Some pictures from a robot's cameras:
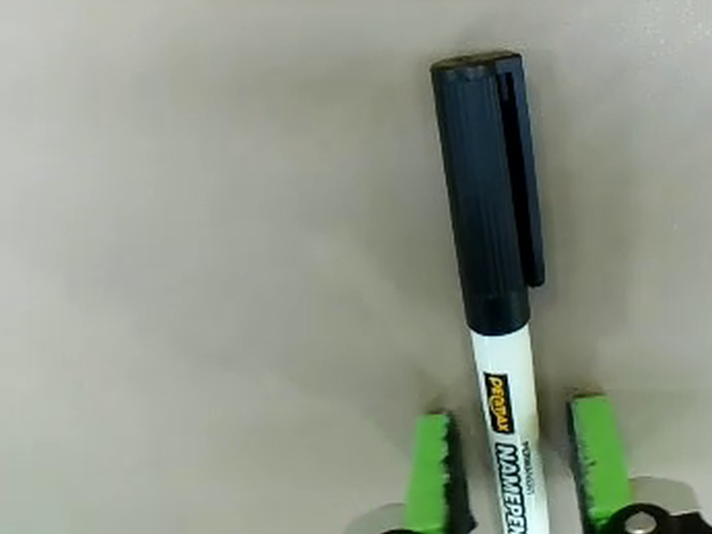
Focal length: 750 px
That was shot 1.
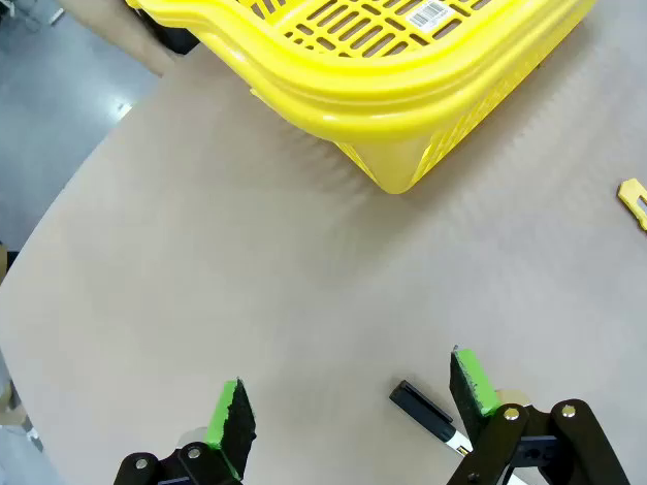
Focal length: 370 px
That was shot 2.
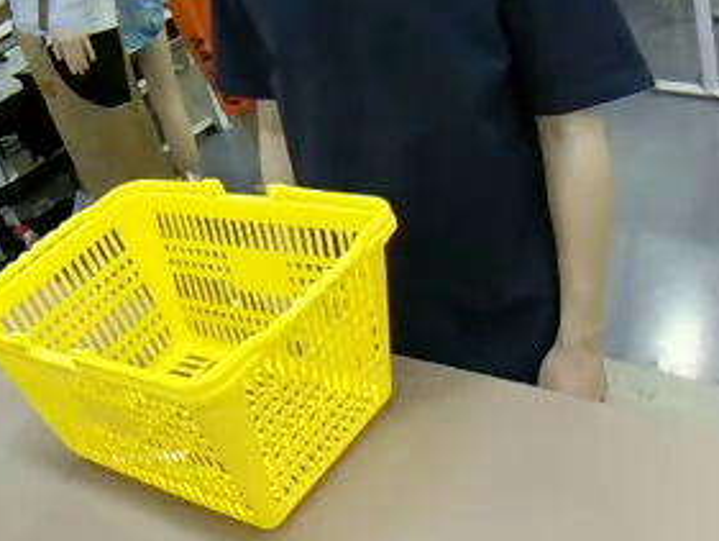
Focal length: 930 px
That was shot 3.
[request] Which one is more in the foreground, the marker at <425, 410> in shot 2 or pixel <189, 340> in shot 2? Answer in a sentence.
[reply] Pretty sure it's the marker at <425, 410> in shot 2.
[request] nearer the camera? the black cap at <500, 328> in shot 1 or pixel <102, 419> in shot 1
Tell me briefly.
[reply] The black cap at <500, 328> in shot 1, I think.
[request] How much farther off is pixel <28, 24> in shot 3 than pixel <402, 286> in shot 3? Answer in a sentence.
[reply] The gap is 1.158 metres.
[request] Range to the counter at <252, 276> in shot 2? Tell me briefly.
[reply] Roughly 0.261 metres from the viewpoint.
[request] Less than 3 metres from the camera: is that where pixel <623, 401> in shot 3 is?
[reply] yes
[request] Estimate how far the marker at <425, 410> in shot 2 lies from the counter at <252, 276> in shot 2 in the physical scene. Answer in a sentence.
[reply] It comes to 0.149 metres.
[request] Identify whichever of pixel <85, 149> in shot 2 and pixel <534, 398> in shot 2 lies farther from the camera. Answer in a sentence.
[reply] Pixel <85, 149> in shot 2 is more distant.
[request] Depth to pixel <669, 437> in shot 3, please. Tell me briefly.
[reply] 0.724 metres.
